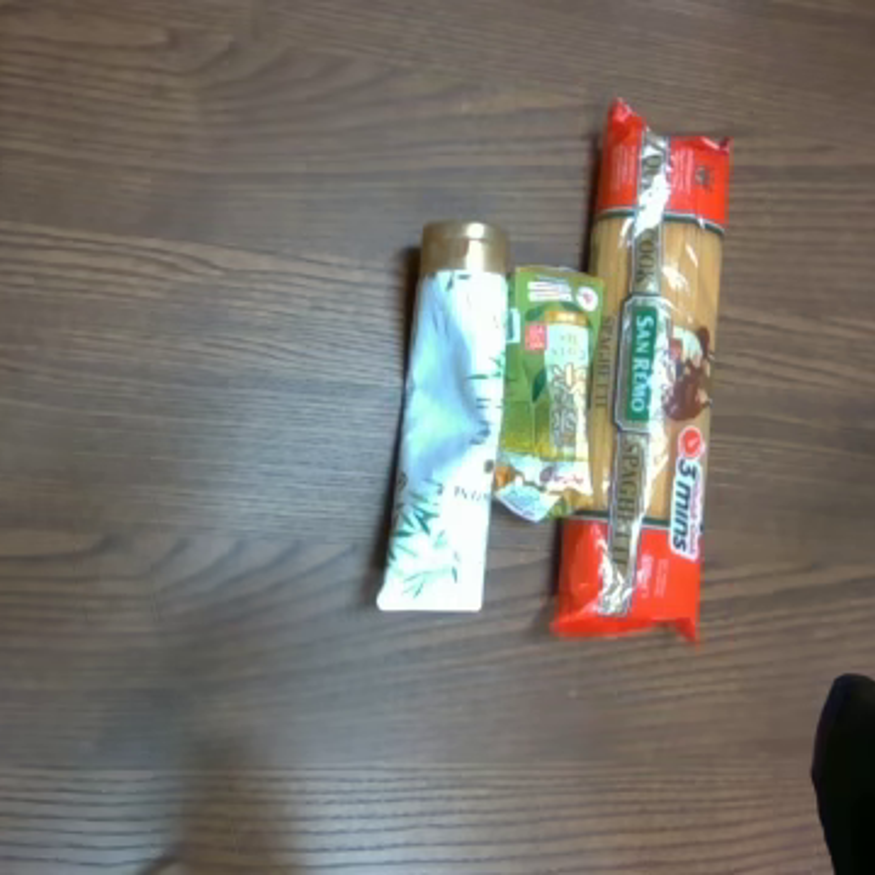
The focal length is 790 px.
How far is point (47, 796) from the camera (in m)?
0.402
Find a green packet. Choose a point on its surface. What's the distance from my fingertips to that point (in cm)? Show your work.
Where the fingertips would meet: pixel (379, 718), depth ≈ 9.5 cm
Green packet: pixel (543, 484), depth ≈ 42.8 cm
Forward = object depth - fingertip depth = 42.8 - 9.5 = 33.3 cm
Right of the fingertips ≈ 8.5 cm
Down from the fingertips ≈ -0.9 cm
Distance = √(forward² + right² + down²) = √(33.3² + 8.5² + (-0.9)²) = 34.4 cm
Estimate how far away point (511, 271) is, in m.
0.478
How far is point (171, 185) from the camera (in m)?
0.440
